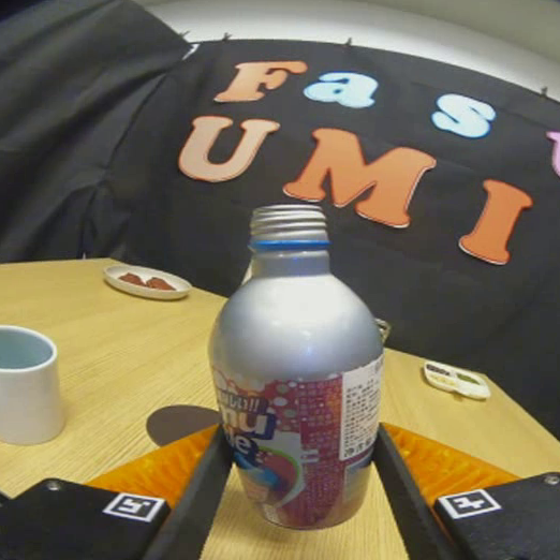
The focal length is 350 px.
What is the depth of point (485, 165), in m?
0.810
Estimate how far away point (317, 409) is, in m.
0.110
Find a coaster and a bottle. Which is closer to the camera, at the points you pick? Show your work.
Coaster: at (175, 423), depth ≈ 31.2 cm
Bottle: at (298, 391), depth ≈ 10.8 cm
Depths: 10.8 < 31.2
Answer: bottle
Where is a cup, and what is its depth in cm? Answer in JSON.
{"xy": [9, 383], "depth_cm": 15.5}
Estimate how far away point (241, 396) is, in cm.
11.4
